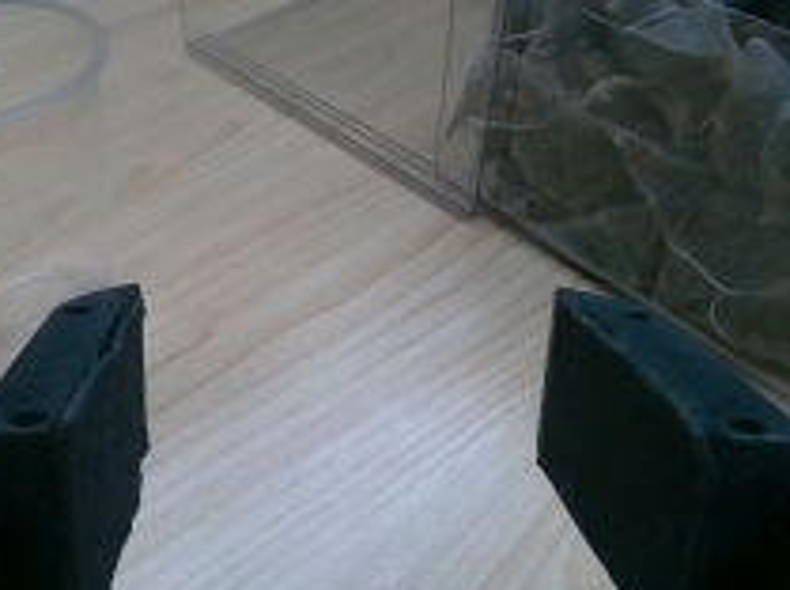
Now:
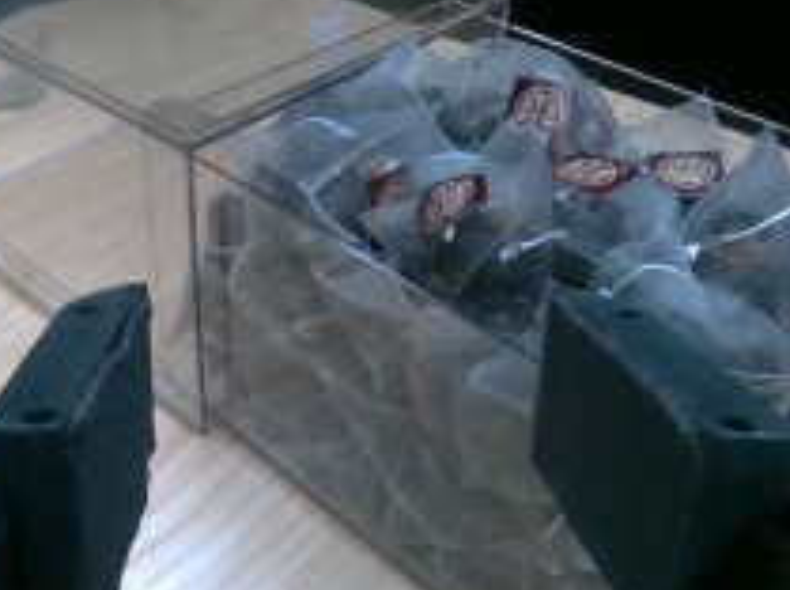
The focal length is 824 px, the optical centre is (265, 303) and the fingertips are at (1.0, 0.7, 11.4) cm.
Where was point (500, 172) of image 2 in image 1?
out of view
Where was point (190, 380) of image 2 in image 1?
[466, 169]
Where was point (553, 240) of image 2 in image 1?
out of view
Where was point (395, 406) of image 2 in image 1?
[690, 159]
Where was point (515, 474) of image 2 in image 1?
out of view
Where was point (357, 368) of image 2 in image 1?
[655, 125]
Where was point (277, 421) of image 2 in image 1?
[553, 197]
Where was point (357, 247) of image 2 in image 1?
out of view
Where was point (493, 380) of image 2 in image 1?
out of view
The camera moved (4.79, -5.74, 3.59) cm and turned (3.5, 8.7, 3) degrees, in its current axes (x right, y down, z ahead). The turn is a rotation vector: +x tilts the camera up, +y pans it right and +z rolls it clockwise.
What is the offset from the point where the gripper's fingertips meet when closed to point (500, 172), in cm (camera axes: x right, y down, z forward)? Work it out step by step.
In image 1: out of view, so can't triangulate
Depth by eye ≈ 18.9 cm
Right of the camera = (x - centre x) · depth / focal length = (500 - 265) · 18.9 / 824 = 5.4 cm
Down from the camera = (y - centre y) · depth / focal length = (172 - 303) · 18.9 / 824 = -3.0 cm
Offset = (right, down, depth) - fingertips = (5.4, -3.0, 18.9) - (1.0, 0.7, 11.4) = (4.4, -3.7, 7.5) cm
Between the fingers? no
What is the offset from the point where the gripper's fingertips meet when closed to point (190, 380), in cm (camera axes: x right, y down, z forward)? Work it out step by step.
In image 1: (466, 169)
Lens distortion: small
With the camera's turn undone = (466, 169) rotated by (-3.5, -8.7, -3) degrees = (330, 216)
Parallax in y = 216 - 380 = -164 px
Pixels from centre = 216 - 303 = -87 px
Depth = (focal length · move down - pixels from centre · move ahead) / parallax = (824 · (-5.74) - (-87) · 3.59) / (-164) = (-4729.76 - (-312.33)) / (-164) = -4417.43 / (-164) = 26.9 cm
Right of the camera = (x - centre x) · depth / focal length = (190 - 265) · 26.9 / 824 = -2.4 cm
Down from the camera = (y - centre y) · depth / focal length = (380 - 303) · 26.9 / 824 = 2.5 cm
Offset = (right, down, depth) - fingertips = (-2.4, 2.5, 26.9) - (1.0, 0.7, 11.4) = (-3.4, 1.8, 15.5) cm
Between the fingers? no
